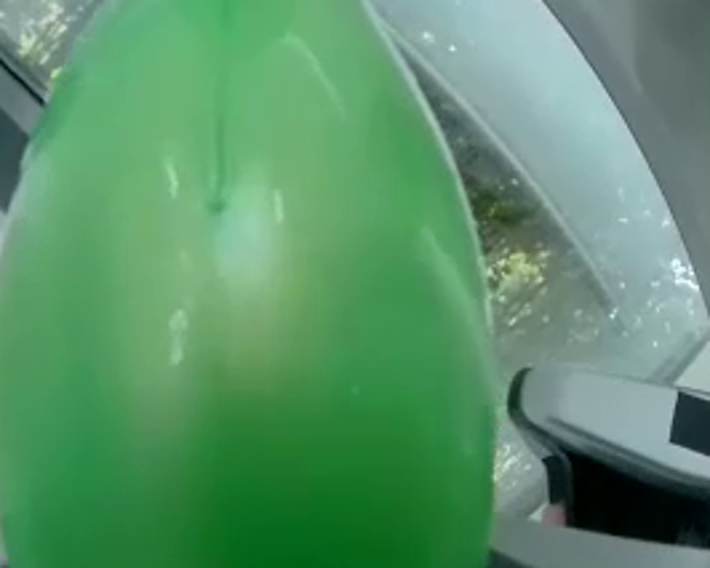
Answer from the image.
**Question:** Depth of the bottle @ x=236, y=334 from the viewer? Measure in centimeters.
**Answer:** Looks like 4.6 cm.

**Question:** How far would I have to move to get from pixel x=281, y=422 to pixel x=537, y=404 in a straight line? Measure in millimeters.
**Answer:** Just about 117 mm.

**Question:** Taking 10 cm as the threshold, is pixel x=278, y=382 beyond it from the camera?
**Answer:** No.

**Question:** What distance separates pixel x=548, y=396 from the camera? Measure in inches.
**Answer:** The camera is 5.3 in from pixel x=548, y=396.

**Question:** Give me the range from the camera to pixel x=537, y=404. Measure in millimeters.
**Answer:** Looks like 135 mm.

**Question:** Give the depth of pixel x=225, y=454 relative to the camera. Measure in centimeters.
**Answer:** It's 4.4 cm away.

